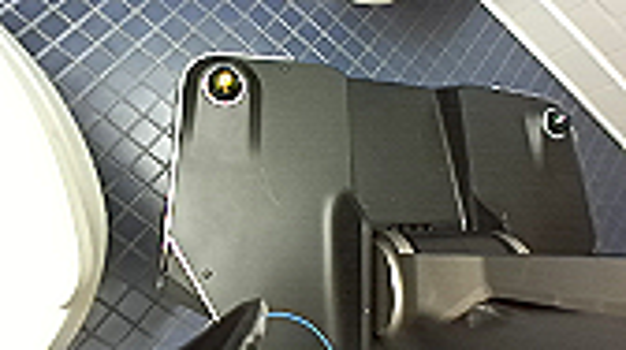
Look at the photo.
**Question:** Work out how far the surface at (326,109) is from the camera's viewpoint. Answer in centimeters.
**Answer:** 46.0

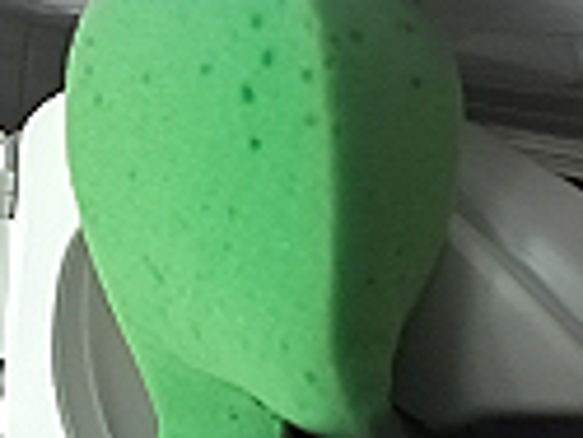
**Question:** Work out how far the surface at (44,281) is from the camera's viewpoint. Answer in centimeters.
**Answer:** 31.6

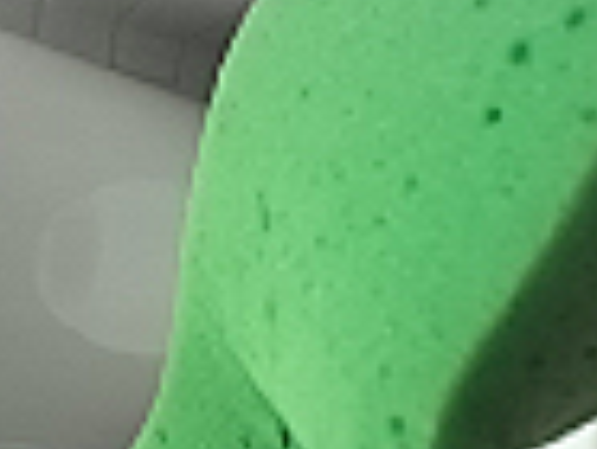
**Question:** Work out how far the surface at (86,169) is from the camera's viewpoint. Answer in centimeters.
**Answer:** 44.9

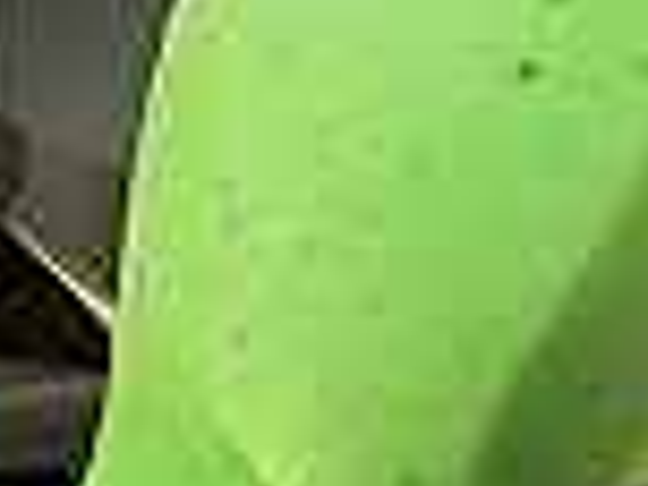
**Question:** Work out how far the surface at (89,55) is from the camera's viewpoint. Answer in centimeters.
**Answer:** 43.7

